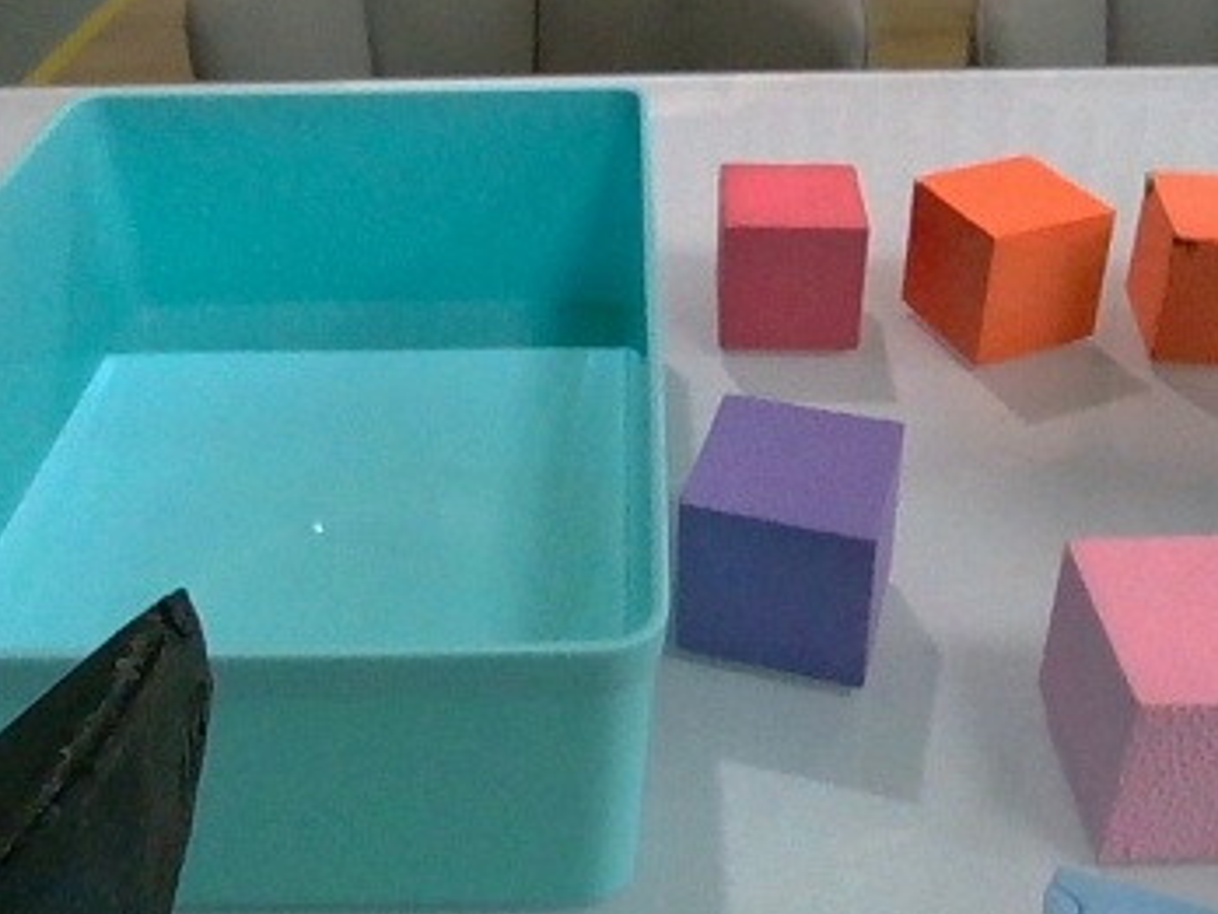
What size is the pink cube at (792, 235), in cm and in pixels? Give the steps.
Physical span ≈ 7.6 cm
Edges: (792, 166), (792, 348)
Span in the image = 348 − 166 = 182 px
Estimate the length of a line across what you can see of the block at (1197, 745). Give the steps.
Physical span ≈ 8.4 cm
Edges: (1192, 538), (1200, 860)
Span in the image = √((1200 − 1192)² + (860 − 538)²) = 322 px
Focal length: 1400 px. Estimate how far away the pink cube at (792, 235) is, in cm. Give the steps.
Depth = focal length × physical span ÷ span in the image = 1400 × 7.6 ÷ 182 = 58.5 cm
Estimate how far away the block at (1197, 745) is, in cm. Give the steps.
Depth = focal length × physical span ÷ span in the image = 1400 × 8.4 ÷ 322 = 36.5 cm
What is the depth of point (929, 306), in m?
0.597
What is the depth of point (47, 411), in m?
0.530
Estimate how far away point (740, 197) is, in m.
0.579
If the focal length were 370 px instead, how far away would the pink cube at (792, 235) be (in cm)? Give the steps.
Depth = focal length × physical span ÷ span in the image = 370 × 7.6 ÷ 182 = 15.5 cm
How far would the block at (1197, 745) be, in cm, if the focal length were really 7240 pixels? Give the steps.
Depth = focal length × physical span ÷ span in the image = 7240 × 8.4 ÷ 322 = 188.9 cm
